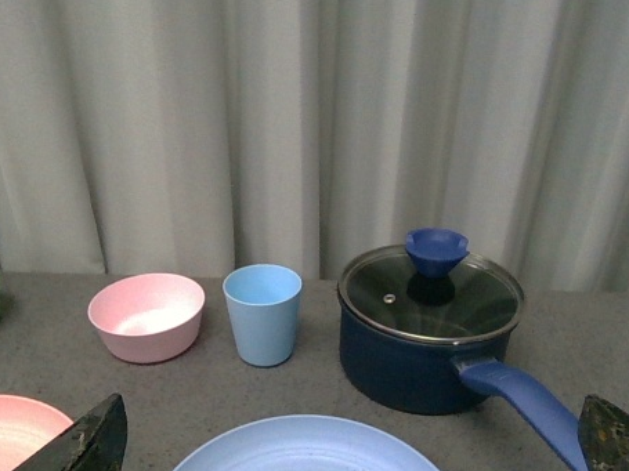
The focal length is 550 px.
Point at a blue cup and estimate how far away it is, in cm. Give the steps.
Location: (263, 293)
Opposite edges: (262, 264), (262, 366)
Apparent size = 366 − 264 = 102 px
Real size ≈ 10.6 cm
Distance = focal length × real size ÷ apparent size = 550 × 10.6 ÷ 102 = 57.2 cm
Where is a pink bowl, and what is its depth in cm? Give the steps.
Location: (144, 316)
Opposite edges: (89, 318), (199, 318)
Apparent size = 199 − 89 = 110 px
Real size ≈ 11.4 cm
Distance = focal length × real size ÷ apparent size = 550 × 11.4 ÷ 110 = 57.0 cm
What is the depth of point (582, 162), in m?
0.656
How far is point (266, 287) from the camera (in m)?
0.583
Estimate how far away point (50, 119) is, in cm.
60.5
